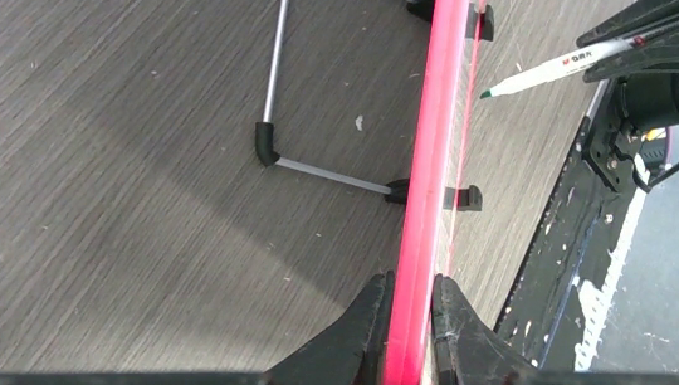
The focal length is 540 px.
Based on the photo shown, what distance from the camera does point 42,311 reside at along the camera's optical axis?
0.895 feet

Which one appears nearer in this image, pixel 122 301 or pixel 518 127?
pixel 122 301

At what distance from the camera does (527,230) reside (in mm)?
458

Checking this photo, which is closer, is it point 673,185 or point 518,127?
point 518,127

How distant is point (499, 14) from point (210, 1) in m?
0.255

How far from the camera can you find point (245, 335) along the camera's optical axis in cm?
32.0

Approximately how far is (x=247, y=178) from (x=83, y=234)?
0.090m

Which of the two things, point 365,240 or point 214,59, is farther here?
point 365,240

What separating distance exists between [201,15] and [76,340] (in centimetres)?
18.6

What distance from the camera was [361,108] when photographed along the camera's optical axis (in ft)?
1.242

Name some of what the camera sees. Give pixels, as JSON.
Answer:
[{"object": "thin wire stand", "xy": [281, 35]}]

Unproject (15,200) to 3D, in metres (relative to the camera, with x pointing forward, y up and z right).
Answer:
(0.273, -0.004, -0.148)

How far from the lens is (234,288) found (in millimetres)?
320

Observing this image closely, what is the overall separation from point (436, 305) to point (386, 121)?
287 mm

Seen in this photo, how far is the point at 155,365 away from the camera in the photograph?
0.965 feet

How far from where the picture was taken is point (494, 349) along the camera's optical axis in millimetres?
88

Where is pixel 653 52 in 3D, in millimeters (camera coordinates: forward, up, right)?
(236, 65, 145)

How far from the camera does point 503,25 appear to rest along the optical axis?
0.466 metres
